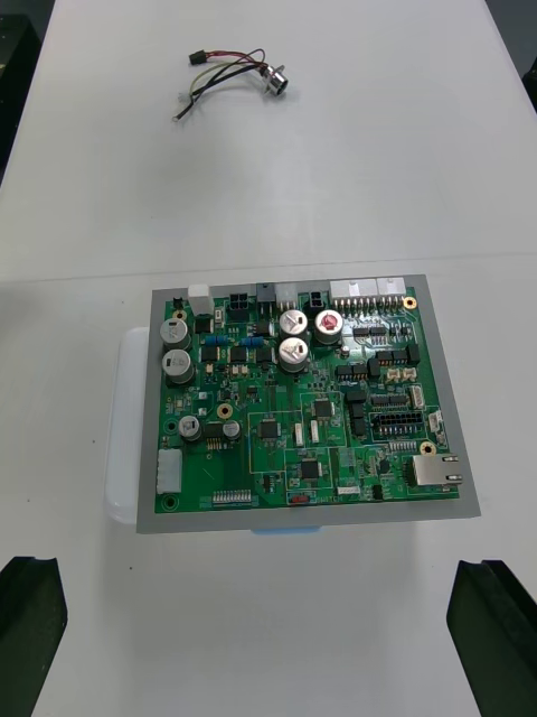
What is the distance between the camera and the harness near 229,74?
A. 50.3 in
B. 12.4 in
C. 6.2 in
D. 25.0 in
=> D. 25.0 in
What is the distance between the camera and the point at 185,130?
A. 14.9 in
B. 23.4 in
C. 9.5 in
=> B. 23.4 in
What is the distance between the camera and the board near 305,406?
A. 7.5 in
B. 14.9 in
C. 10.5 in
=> C. 10.5 in
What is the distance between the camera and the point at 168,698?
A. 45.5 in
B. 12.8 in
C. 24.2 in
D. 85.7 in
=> B. 12.8 in
